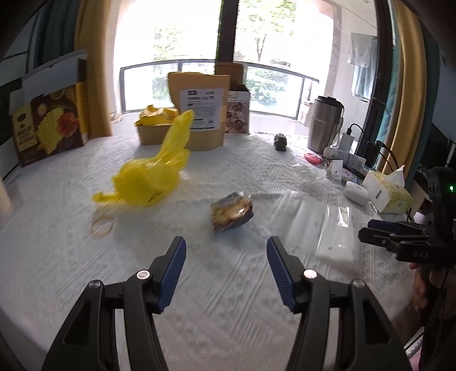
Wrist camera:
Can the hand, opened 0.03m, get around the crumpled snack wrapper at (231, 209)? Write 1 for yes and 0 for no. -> 0
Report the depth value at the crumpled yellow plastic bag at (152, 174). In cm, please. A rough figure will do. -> Around 20cm
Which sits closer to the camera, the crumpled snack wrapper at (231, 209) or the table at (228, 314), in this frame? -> The table
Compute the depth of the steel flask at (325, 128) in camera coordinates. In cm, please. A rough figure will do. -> Around 40cm
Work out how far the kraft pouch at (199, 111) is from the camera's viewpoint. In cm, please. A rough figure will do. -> Around 35cm
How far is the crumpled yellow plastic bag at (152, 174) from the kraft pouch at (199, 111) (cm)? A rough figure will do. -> Around 22cm
